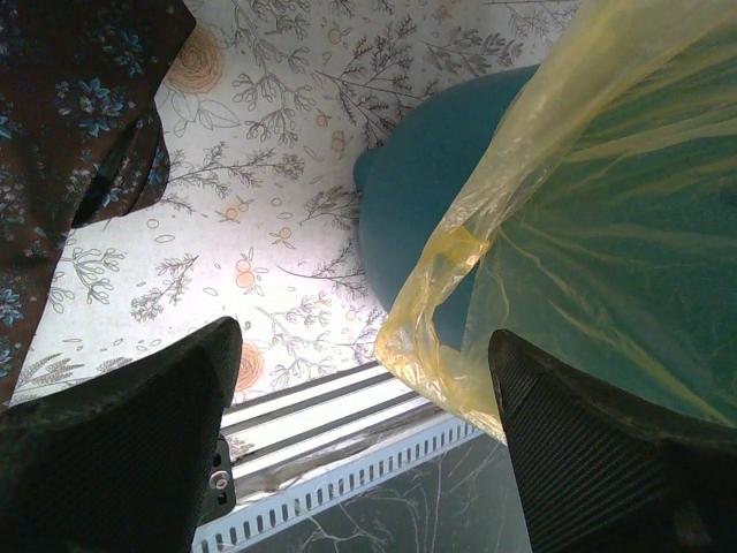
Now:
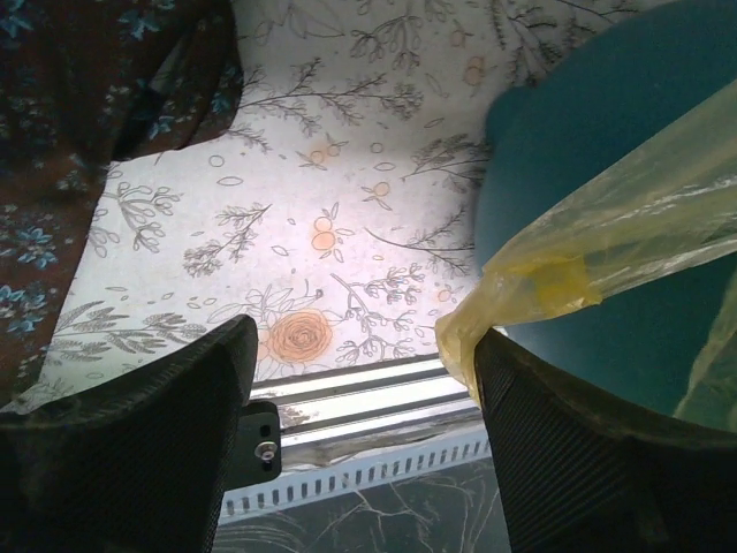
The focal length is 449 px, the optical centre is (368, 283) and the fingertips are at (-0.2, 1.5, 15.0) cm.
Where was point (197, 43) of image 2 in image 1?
[137, 136]
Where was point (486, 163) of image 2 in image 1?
[360, 205]
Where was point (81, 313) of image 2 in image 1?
[40, 367]
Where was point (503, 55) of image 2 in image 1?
[356, 129]
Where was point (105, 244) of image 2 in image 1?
[62, 302]
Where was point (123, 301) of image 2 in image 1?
[79, 351]
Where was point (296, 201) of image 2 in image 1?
[219, 249]
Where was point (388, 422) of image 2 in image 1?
[327, 439]
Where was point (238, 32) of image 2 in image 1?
[163, 129]
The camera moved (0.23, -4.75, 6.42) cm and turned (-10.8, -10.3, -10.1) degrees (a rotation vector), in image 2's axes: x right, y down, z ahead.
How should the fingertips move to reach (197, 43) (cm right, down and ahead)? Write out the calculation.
In image 1: (137, 136)
Lens distortion: small
Without the rotation = (137, 136) rotated by (10.8, 10.3, 10.1) degrees = (252, 16)
Disparity in x = 252 - 197 = 55 px
Pixels from centre = 252 - 368 = -116 px
Depth = (focal length × move right - pixels from centre × move ahead) / disparity = (449 × 0.23 - (-116) × 6.42) / 55 = (103.27 - (-744.72)) / 55 = 847.99 / 55 = 15.4 cm
Right of the camera ≈ -6.0 cm
Down from the camera ≈ -8.4 cm
From the fingertips = (right, down, depth) - fingertips = (-6.0, -8.4, 15.4) - (-0.2, 1.5, 15.0) = (-5.8, -9.9, 0.4) cm
Would closing now pinch that exact spot? no
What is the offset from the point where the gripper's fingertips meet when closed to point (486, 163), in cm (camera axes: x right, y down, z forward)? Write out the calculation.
In image 1: (360, 205)
Lens distortion: small
Without the rotation = (360, 205) rotated by (10.8, 10.3, 10.1) degrees = (466, 119)
Disparity in y = 119 - 163 = -44 px
Pixels from centre = 119 - 283 = -164 px
Depth = (focal length × move down - pixels from centre × move ahead) / disparity = (449 × (-4.75) - (-164) × 6.42) / (-44) = (-2132.75 - (-1052.88)) / (-44) = -1079.87 / (-44) = 24.5 cm
Right of the camera = (x - centre x) × depth / focal length = (486 - 368) × 24.5 / 449 = 6.4 cm
Down from the camera = (y - centre y) × depth / focal length = (163 - 283) × 24.5 / 449 = -6.5 cm
From the fingertips = (right, down, depth) - fingertips = (6.4, -6.5, 24.5) - (-0.2, 1.5, 15.0) = (6.6, -8.0, 9.5) cm
Would closing now pinch that exact spot? no
